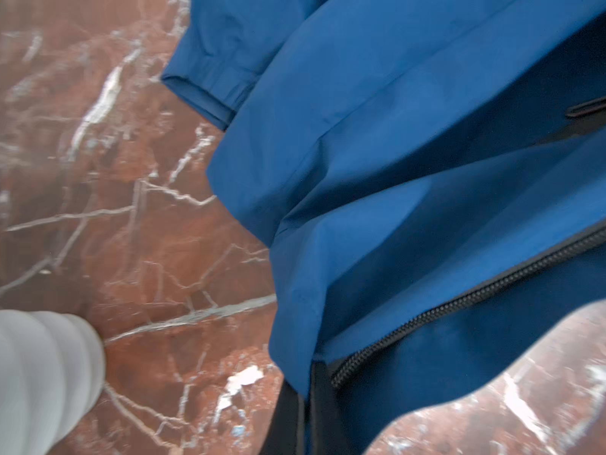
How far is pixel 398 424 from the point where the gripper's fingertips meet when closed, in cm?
14.7

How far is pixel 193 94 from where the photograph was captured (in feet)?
0.743

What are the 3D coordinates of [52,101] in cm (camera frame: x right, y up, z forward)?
(-25.7, 12.1, 26.8)

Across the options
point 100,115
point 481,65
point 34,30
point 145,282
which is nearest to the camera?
point 481,65

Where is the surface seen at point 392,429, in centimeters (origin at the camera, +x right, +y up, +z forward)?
(6.8, -14.2, 19.1)

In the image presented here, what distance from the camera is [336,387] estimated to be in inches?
4.33

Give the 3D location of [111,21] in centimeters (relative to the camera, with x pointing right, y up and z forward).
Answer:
(-19.5, 19.7, 26.5)

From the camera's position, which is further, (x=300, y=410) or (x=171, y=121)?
(x=171, y=121)

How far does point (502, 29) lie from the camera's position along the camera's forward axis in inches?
5.32

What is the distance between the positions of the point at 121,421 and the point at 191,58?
11.76 inches

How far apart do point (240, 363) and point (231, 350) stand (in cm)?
1.3

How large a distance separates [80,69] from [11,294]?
0.716ft

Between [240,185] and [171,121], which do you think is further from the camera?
[171,121]

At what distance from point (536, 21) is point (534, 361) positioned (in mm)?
202

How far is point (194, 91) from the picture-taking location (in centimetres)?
22.7

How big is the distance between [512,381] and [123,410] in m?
0.314

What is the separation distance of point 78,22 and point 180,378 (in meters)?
0.350

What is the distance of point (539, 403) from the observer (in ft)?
0.579

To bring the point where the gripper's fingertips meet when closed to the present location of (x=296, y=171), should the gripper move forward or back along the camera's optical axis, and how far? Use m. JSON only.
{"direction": "forward", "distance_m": 0.079}

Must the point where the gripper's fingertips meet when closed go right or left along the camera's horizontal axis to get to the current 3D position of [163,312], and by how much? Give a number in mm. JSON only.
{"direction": "left", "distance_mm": 124}

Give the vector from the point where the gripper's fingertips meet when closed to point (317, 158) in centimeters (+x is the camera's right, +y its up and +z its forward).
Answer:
(0.8, 9.3, 7.5)

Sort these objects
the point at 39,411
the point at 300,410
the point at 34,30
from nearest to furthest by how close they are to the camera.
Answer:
1. the point at 300,410
2. the point at 39,411
3. the point at 34,30

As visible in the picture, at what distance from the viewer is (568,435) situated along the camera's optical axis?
0.172 m

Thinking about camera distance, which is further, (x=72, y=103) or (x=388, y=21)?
(x=72, y=103)

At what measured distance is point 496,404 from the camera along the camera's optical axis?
0.593 feet

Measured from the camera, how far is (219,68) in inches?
8.56

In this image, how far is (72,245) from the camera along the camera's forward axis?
0.248 metres
